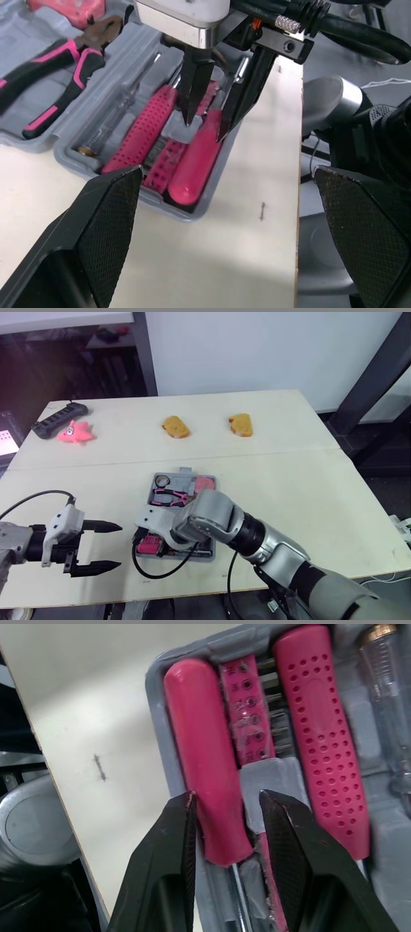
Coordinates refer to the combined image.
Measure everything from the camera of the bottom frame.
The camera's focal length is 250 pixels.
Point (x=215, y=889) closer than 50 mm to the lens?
No

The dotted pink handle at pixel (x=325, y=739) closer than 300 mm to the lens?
Yes

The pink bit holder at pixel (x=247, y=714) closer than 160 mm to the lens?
Yes

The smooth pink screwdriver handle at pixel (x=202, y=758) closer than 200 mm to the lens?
Yes

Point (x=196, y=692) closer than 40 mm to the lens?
No

